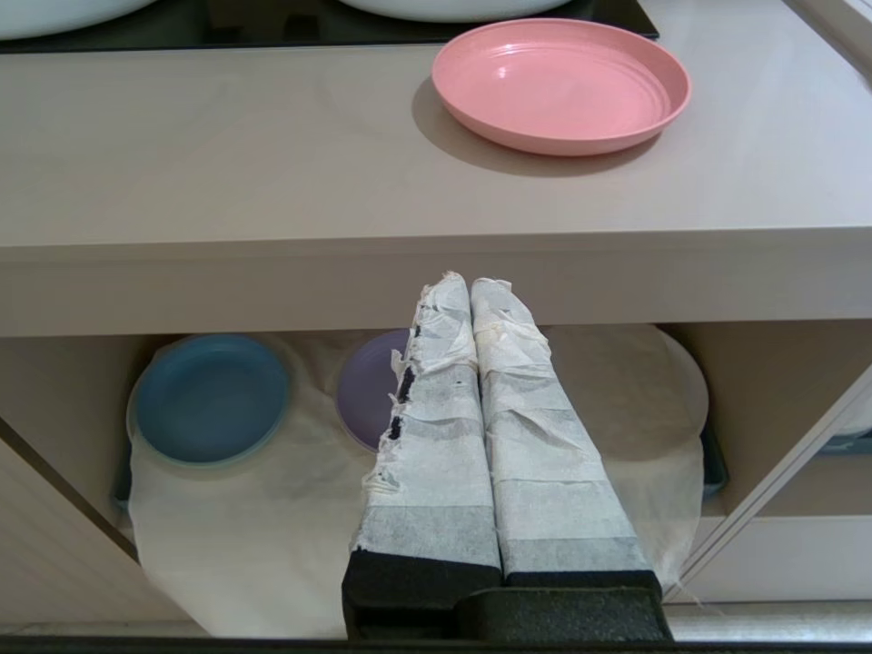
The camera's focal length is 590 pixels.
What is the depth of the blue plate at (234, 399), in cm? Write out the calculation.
Physical size ≈ 19.4 cm
Edge pixels: (133, 399), (289, 399)
Apparent size = 289 - 133 = 156 px
Depth = focal length * physical size / apparent size = 590 * 19.4 / 156 = 73.4 cm
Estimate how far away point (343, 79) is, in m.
0.499
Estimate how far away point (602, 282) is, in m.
0.407
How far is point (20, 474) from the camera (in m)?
0.574
